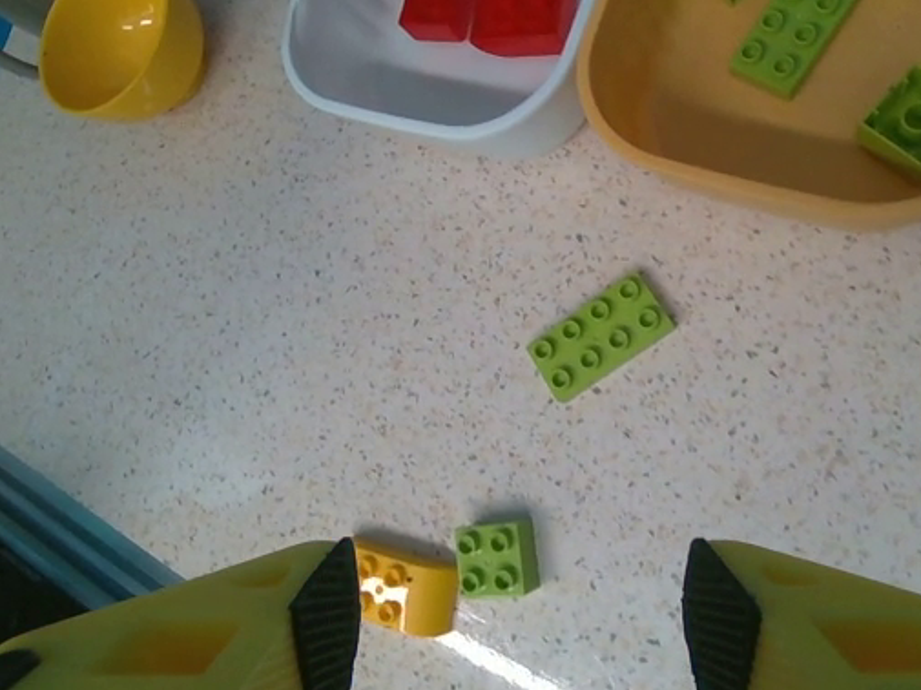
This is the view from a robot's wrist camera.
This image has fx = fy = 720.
1. Pulling the long green lego seen at (796,28) to centre it in the picture: is the leading edge its right or left side?
Left
2. Rotate the picture 270 degrees clockwise. Does the long green lego seen at (796,28) end up above or below the red lego seen at (526,19)?
Above
3. Sideways bump of the yellow-orange lego seen at (407,590) with the gripper: leading edge is left or right, camera view?
Left
